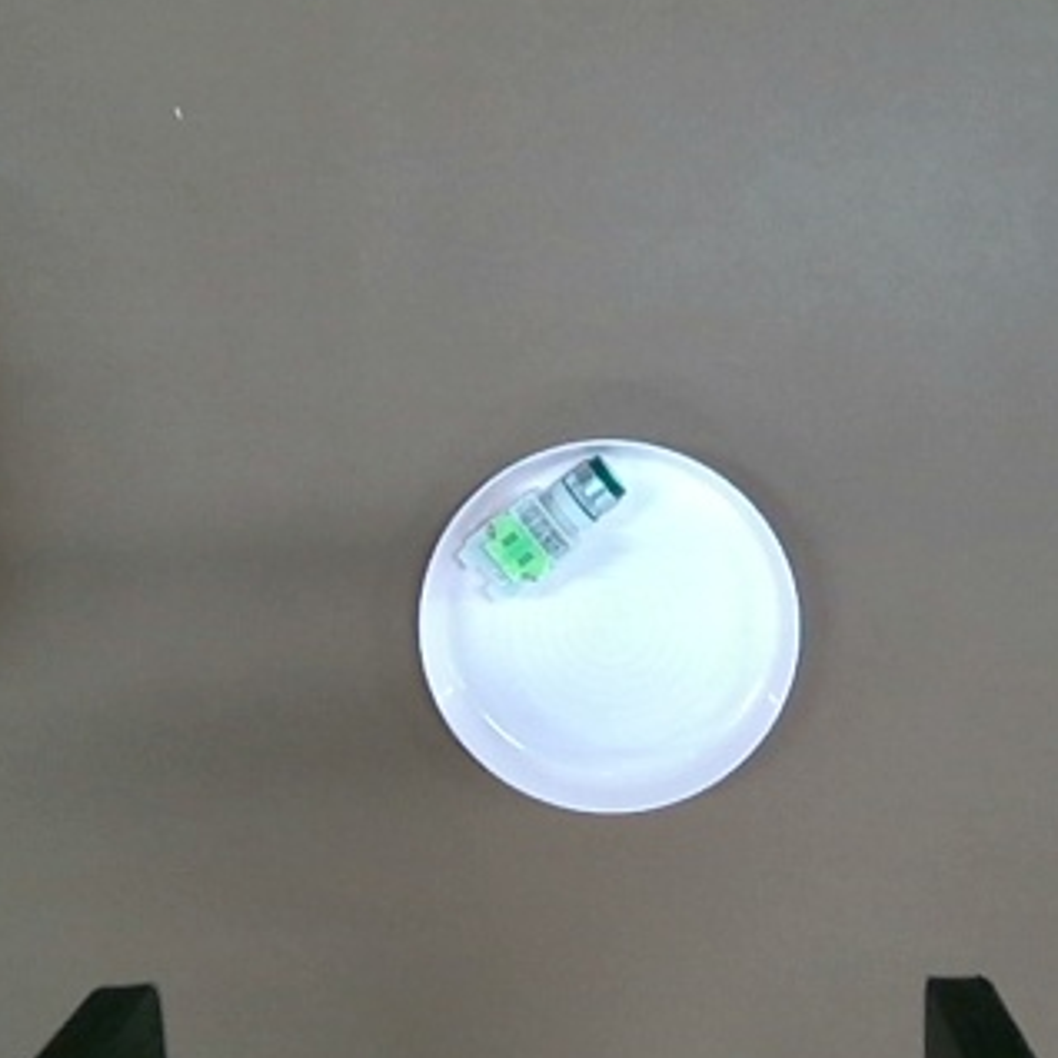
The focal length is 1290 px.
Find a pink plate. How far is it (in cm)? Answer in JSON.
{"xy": [670, 700], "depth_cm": 64.2}
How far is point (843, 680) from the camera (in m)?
0.64
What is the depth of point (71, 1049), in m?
0.13
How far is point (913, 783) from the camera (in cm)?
64.9
